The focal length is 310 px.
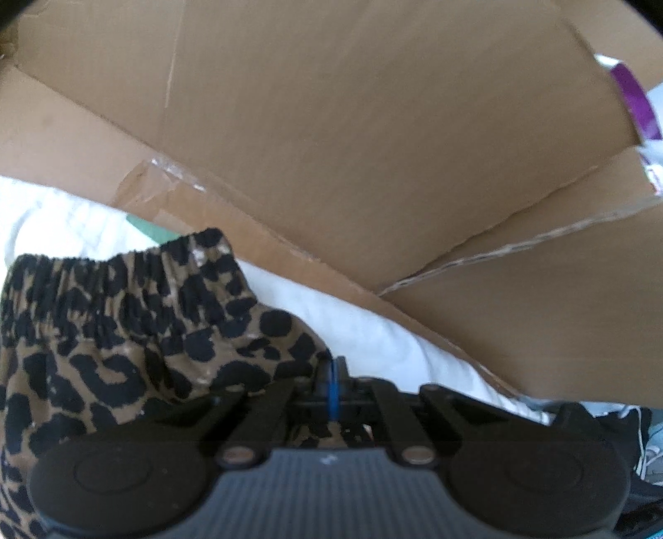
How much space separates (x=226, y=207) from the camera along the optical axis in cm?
21.8

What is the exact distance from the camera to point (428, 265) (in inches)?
7.63

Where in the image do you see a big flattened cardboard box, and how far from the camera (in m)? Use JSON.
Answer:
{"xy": [373, 144], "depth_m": 0.141}

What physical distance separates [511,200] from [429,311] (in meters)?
0.114

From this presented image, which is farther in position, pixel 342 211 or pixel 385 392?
pixel 342 211

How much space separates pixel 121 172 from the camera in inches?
7.25

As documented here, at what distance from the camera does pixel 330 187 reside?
0.177 metres

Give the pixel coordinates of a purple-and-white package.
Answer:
(634, 99)

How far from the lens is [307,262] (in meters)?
0.235

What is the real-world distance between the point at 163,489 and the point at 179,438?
1.9 centimetres

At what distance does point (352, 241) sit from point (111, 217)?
17.7 cm

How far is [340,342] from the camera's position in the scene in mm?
203

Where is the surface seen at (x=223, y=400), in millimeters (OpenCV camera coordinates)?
(-33, 34, 84)

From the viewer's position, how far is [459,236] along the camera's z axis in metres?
0.165

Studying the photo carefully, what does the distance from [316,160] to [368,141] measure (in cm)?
3.6

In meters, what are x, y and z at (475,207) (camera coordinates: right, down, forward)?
(0.077, -0.042, 0.144)

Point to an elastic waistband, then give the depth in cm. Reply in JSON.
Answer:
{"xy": [112, 285], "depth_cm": 12.7}

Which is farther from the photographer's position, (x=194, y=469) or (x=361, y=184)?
(x=361, y=184)

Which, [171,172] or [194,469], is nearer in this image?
[194,469]

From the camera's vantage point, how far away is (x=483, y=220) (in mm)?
148
